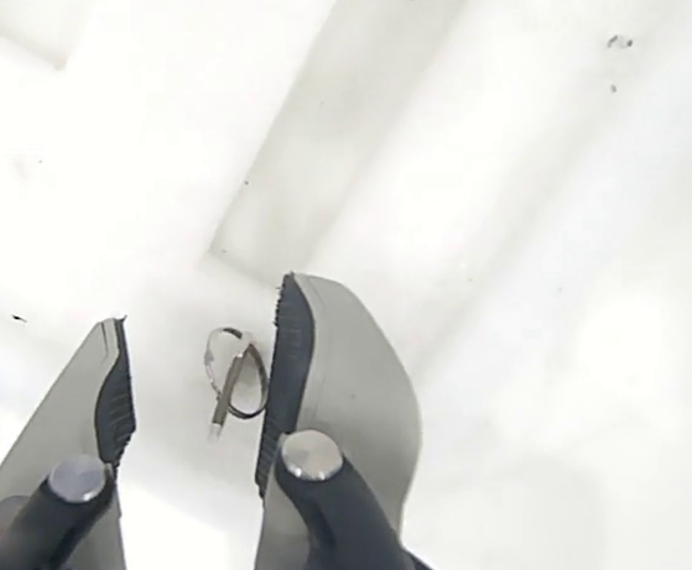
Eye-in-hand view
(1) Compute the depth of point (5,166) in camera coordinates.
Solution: Approx. 5.4 inches.
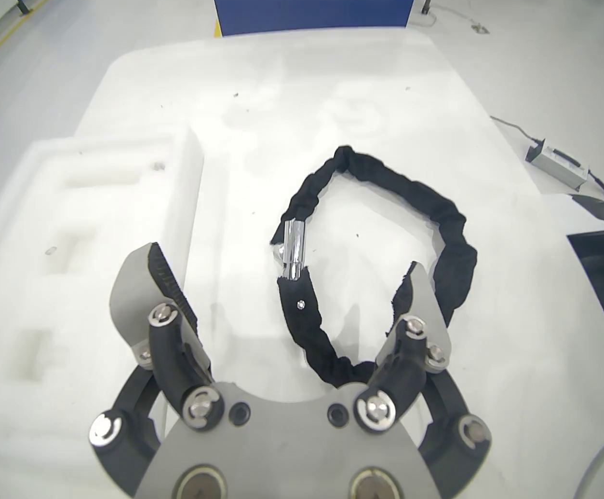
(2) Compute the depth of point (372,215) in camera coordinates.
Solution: Approx. 9.6 inches.
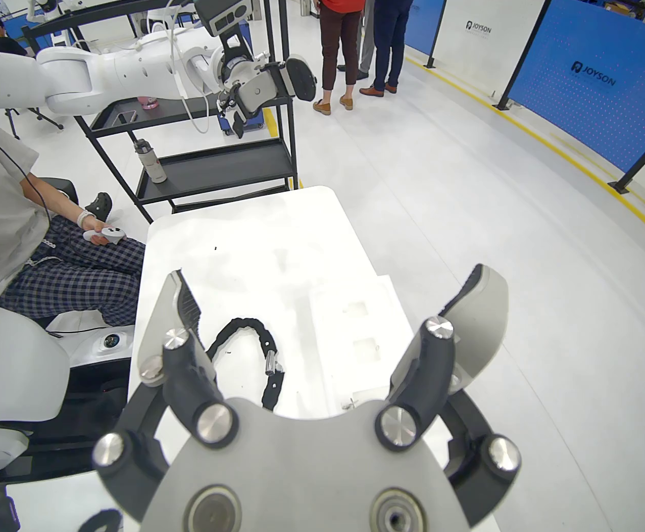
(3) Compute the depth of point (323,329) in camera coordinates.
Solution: Approx. 20.5 inches.
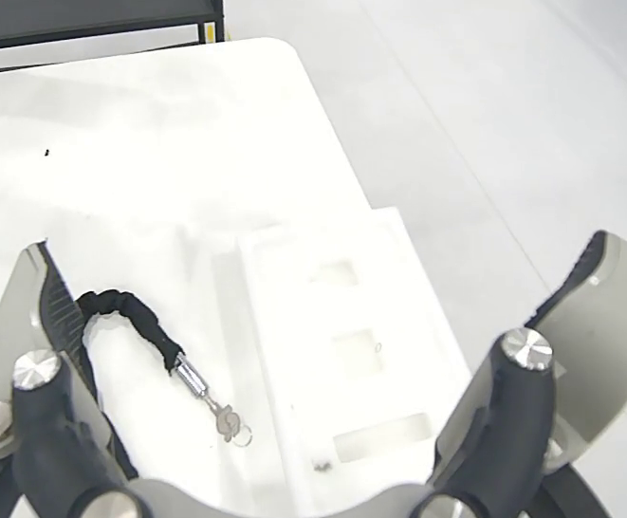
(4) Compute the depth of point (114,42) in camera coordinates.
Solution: Approx. 54.6 inches.
